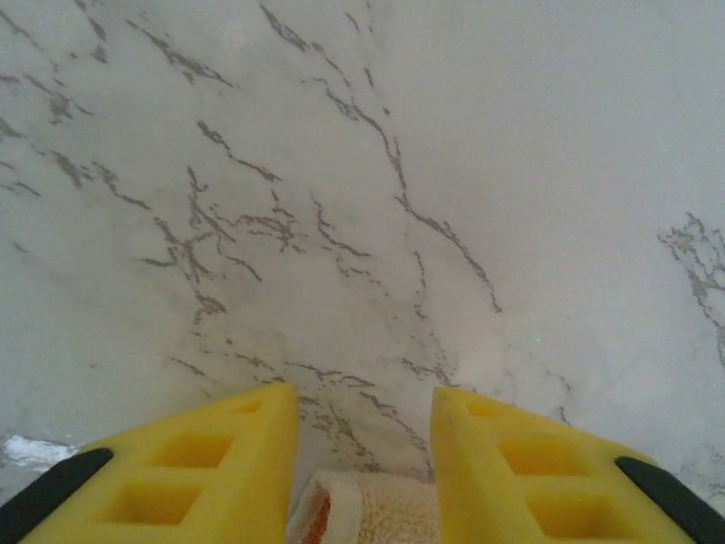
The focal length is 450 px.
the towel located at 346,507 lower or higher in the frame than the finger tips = Lower.
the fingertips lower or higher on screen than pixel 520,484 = Higher.
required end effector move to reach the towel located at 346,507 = 0.1 inches to the left, 0.4 inches down and 0.6 inches back.
